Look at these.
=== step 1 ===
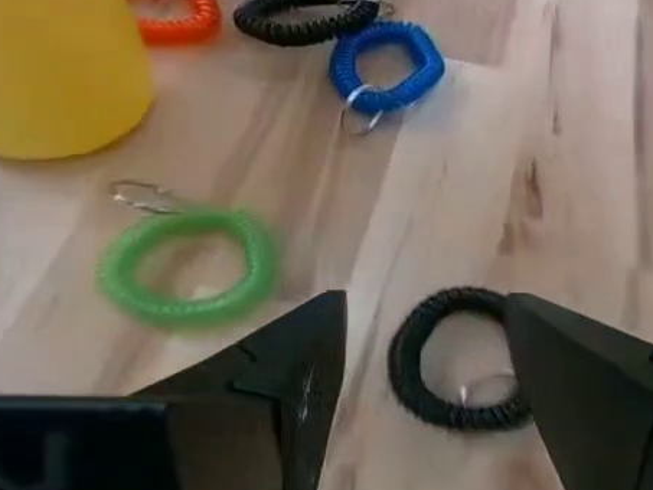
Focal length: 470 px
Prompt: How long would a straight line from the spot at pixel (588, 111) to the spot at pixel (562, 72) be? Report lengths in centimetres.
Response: 2.8

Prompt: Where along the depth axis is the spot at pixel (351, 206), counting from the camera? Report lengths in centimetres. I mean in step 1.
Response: 19.6

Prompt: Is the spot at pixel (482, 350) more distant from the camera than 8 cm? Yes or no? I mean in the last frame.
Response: Yes

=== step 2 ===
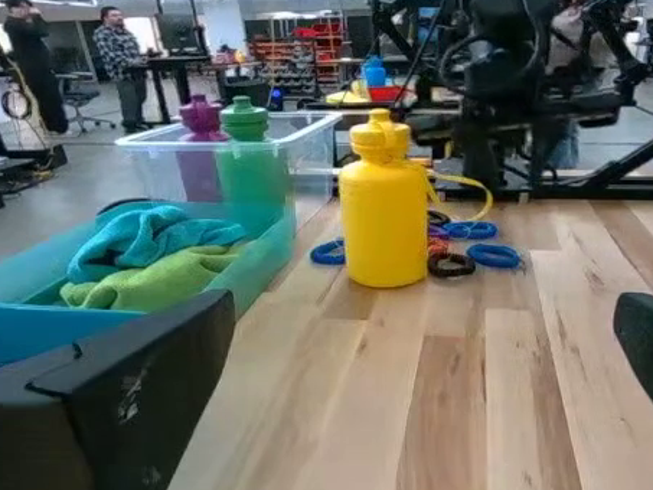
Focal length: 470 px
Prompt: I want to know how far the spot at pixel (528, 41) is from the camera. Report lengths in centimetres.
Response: 44.7

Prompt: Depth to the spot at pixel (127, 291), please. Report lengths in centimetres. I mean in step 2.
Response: 41.5

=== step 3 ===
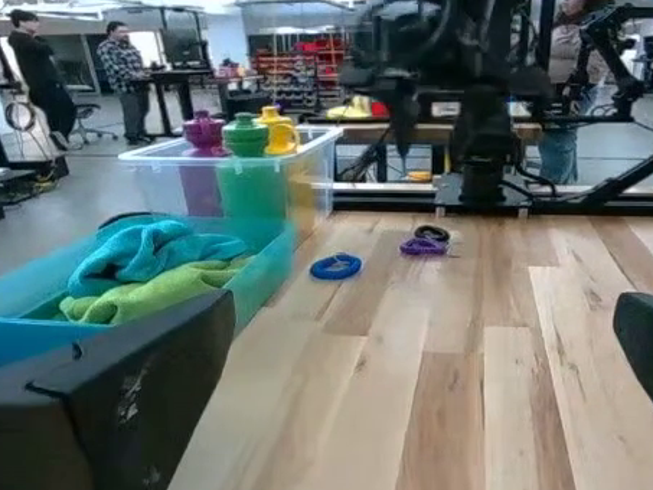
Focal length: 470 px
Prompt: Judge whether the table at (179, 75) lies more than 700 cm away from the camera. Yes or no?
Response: No

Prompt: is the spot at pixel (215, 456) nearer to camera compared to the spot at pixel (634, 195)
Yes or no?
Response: Yes

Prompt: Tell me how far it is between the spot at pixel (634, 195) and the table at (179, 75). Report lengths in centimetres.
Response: 384.2

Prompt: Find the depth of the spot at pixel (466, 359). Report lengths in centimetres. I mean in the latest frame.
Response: 39.8

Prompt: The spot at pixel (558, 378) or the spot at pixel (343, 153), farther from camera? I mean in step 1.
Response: spot at pixel (343, 153)

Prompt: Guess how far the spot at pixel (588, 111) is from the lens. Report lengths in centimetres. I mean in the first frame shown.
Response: 22.1

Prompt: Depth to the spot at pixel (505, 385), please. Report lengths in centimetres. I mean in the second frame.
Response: 34.5

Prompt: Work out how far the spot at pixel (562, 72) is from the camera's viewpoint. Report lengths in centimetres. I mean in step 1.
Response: 23.4

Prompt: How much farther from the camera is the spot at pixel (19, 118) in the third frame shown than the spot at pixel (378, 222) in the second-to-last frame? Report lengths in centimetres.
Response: 327.9

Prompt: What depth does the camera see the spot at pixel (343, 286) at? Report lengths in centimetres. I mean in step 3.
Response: 54.6

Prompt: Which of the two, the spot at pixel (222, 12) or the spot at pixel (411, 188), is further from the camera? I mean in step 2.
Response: spot at pixel (222, 12)

